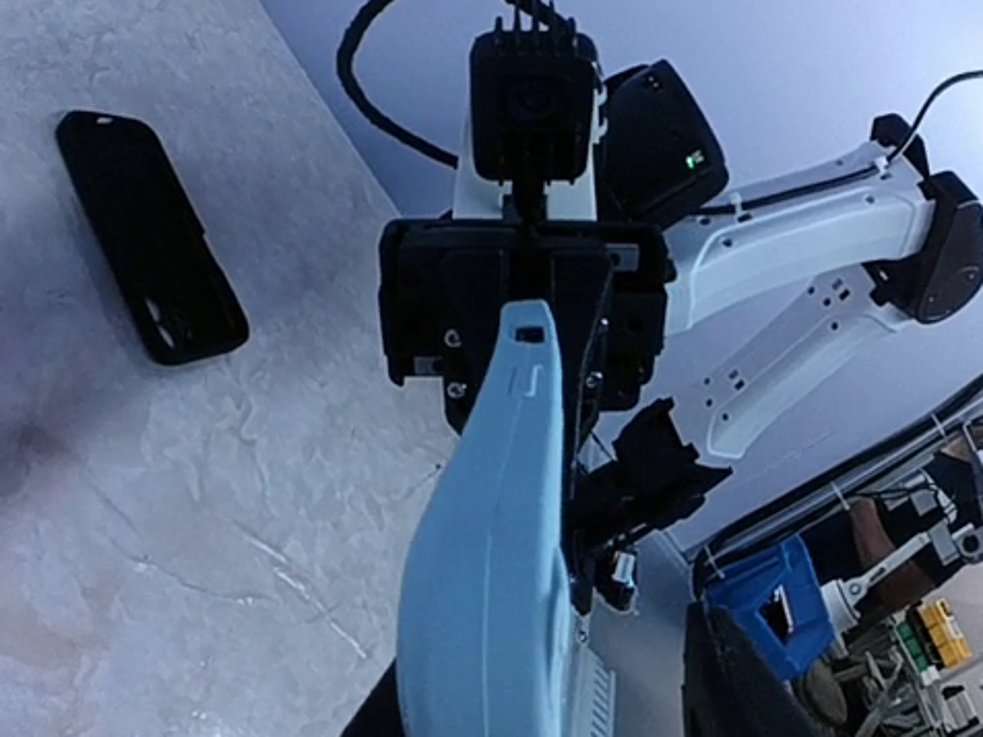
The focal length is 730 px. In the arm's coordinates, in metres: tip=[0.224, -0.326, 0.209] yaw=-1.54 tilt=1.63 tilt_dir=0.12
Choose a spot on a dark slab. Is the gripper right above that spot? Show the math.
Dark slab: pixel (149, 236)
Going straight down, the gripper lands: below the picture
Offset right in the picture ≈ -0.118 m
Offset up in the picture ≈ 0.258 m
Picture right, in the arm's axes = (cos(yaw), sin(yaw)) = (cos(-1.54), sin(-1.54)) = (0.031, -1.000)
Picture up, in the arm's axes = (-sin(yaw), cos(yaw)) = (1.000, 0.031)
Move = offset right × picture right + offset up × picture up = -0.118 × (0.031, -1.000) + 0.258 × (1.000, 0.031) = (0.254, 0.126) m
New position = tip + move = (0.224, -0.326) + (0.254, 0.126) = (0.478, -0.200) m
Distance to move = √(0.254² + 0.126²) = 0.284 m
Lined up (within 0.02 m)? 0.284 ≥ 0.02, so no
